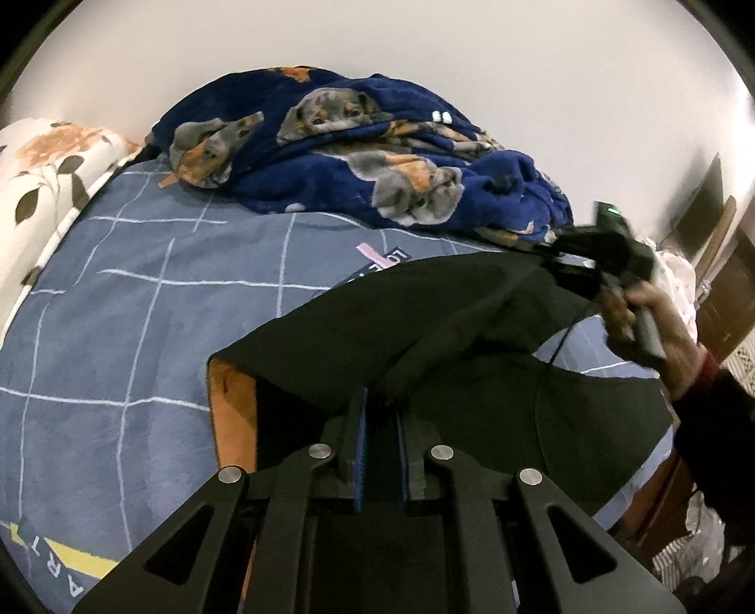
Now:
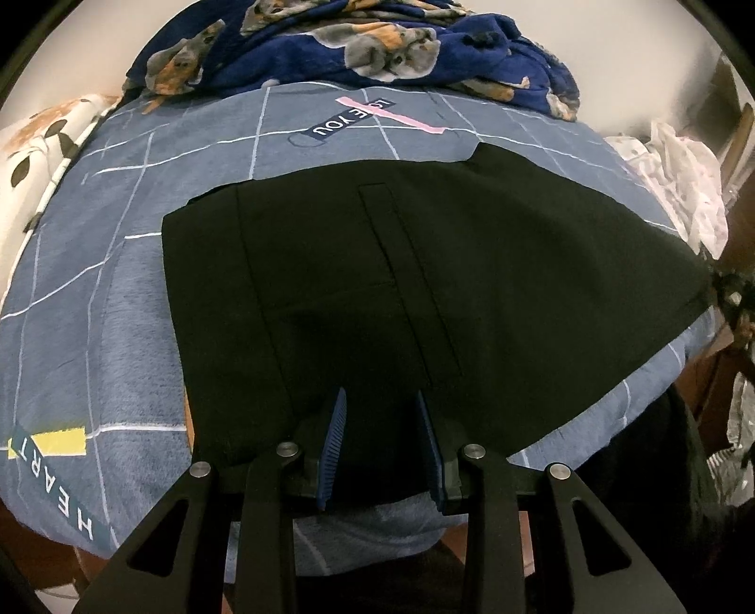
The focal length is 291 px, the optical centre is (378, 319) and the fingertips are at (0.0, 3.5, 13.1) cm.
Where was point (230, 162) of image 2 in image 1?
[252, 320]
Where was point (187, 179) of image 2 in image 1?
[206, 334]
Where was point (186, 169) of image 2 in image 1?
[205, 316]
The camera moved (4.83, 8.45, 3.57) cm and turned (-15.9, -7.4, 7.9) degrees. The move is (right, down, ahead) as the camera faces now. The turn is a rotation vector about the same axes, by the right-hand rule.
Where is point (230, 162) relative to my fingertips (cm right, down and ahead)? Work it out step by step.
Same point in image 1: (252, 320)
Lens distortion: too large to triangulate
Estimated depth ~ 20.0 cm
Right of the camera ~ -12.7 cm
Down from the camera ~ -13.5 cm
From the fingertips = (right, down, depth) - fingertips = (-12.7, -13.5, 20.0) - (0.0, 3.5, 13.1) = (-12.7, -17.0, 6.9) cm
Between the fingers? no
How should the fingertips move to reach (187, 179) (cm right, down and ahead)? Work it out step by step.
Same point in image 1: (206, 334)
Lens distortion: too large to triangulate
Estimated depth ~ 18.5 cm
Right of the camera ~ -16.2 cm
Down from the camera ~ -11.9 cm
From the fingertips = (right, down, depth) - fingertips = (-16.2, -11.9, 18.5) - (0.0, 3.5, 13.1) = (-16.2, -15.4, 5.4) cm
Between the fingers? no
